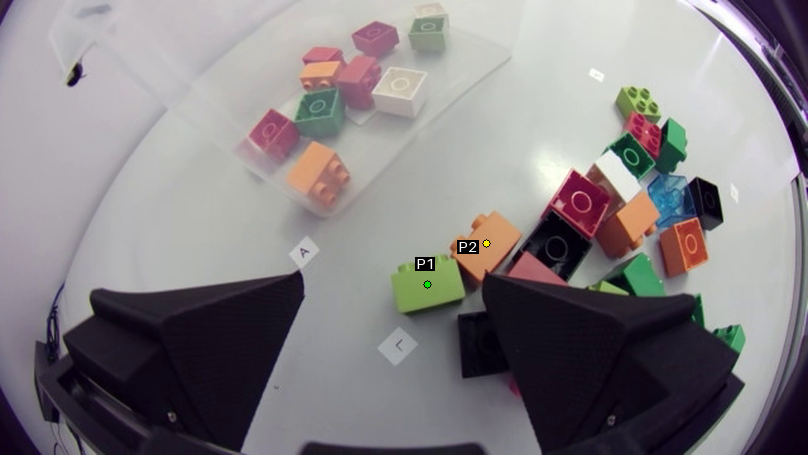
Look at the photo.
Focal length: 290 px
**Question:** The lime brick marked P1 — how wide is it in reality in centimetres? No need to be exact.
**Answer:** 2 centimetres.

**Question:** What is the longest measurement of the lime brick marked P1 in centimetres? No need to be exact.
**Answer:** 3 centimetres.

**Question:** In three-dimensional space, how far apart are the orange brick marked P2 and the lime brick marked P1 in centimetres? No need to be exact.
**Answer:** 3 centimetres.

